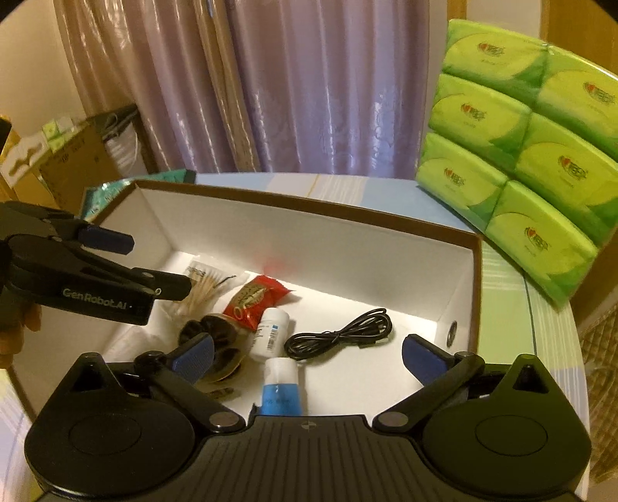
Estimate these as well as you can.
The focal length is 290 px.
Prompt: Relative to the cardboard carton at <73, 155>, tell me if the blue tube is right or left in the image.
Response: right

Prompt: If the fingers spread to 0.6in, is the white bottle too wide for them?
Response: yes

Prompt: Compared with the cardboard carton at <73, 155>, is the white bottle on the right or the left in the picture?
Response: right

